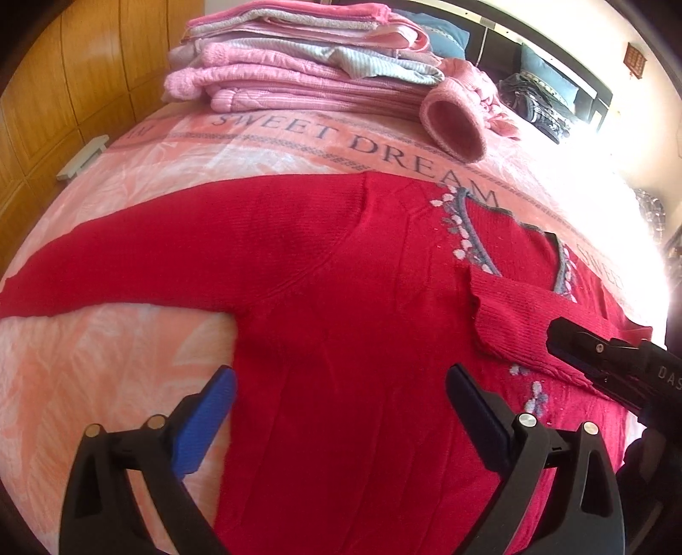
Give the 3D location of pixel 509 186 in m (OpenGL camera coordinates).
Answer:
(0.257, 0.158, -0.316)

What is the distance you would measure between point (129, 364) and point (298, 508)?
0.452ft

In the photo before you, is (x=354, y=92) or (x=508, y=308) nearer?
(x=508, y=308)

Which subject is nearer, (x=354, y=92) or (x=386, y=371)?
(x=386, y=371)

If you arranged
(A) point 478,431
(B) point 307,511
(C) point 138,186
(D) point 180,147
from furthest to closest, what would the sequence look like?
(D) point 180,147
(C) point 138,186
(B) point 307,511
(A) point 478,431

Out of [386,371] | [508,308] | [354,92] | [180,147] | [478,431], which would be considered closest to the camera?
[478,431]

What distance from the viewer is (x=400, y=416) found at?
139 millimetres

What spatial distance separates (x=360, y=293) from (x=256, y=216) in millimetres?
106

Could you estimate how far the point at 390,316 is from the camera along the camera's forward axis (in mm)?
173

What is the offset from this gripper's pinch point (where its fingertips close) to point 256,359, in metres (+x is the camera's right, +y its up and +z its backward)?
(-0.048, -0.005, -0.012)

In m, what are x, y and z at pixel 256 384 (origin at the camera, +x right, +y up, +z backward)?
(-0.047, -0.053, -0.136)

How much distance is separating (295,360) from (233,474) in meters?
0.079

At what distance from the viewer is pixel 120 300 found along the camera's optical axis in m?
0.146

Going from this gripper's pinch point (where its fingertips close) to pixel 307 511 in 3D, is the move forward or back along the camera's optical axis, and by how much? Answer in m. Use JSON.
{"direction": "back", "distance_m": 0.028}

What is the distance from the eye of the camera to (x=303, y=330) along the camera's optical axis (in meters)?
0.158

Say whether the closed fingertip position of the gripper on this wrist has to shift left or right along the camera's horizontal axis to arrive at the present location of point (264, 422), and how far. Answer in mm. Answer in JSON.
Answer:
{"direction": "left", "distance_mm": 41}

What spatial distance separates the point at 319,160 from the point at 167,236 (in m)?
0.175

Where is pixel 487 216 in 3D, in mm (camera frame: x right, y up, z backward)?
(168, 83, -256)

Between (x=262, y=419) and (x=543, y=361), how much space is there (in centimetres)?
21.0

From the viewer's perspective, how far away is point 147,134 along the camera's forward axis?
11.98 inches

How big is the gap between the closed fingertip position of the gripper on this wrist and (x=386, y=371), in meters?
0.039

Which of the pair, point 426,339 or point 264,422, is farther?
point 426,339

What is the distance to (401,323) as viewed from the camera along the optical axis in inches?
6.74

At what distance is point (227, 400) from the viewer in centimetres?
9.9

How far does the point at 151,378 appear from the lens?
12.7 centimetres

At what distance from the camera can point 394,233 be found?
21.7 centimetres

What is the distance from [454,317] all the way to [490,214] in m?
0.159
